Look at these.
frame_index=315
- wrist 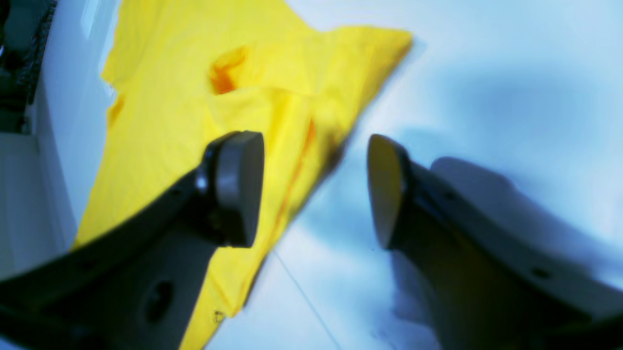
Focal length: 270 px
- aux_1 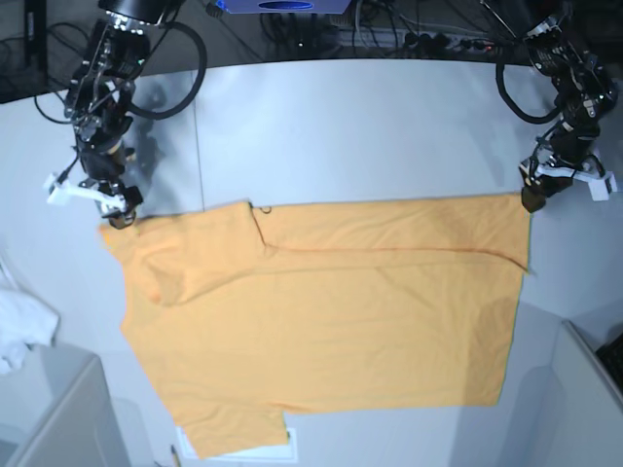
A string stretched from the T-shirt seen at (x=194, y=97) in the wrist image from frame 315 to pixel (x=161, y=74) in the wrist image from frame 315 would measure 0.09 metres.
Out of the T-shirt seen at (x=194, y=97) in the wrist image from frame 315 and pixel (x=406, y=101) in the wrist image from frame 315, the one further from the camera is the T-shirt seen at (x=194, y=97) in the wrist image from frame 315.
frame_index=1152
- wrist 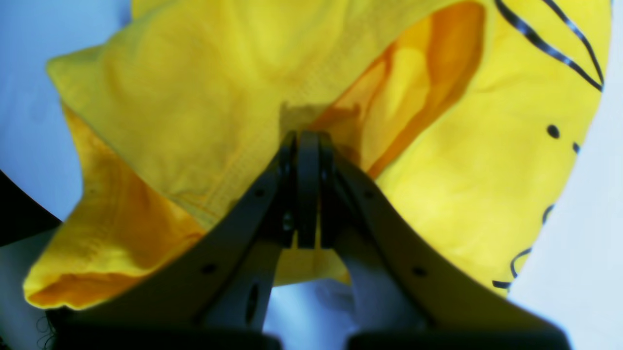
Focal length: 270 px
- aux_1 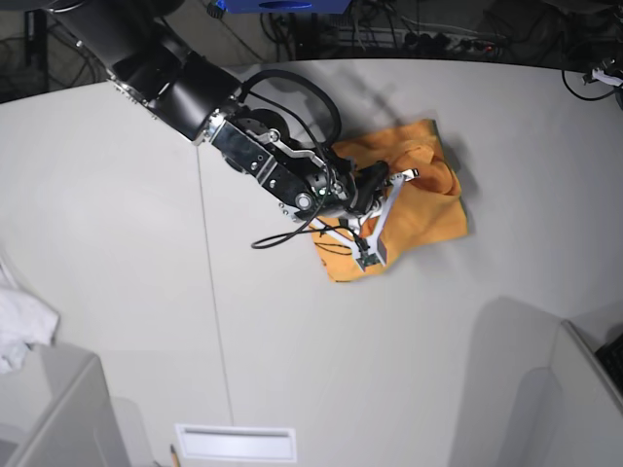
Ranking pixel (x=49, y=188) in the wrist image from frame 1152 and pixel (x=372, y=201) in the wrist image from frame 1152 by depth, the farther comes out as pixel (x=49, y=188) in the wrist image from frame 1152.
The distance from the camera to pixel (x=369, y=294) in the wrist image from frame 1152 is 0.07 metres.
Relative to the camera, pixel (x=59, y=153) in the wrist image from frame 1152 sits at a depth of 0.25 metres.
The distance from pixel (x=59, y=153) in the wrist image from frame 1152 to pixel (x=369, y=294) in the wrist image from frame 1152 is 0.31 metres.
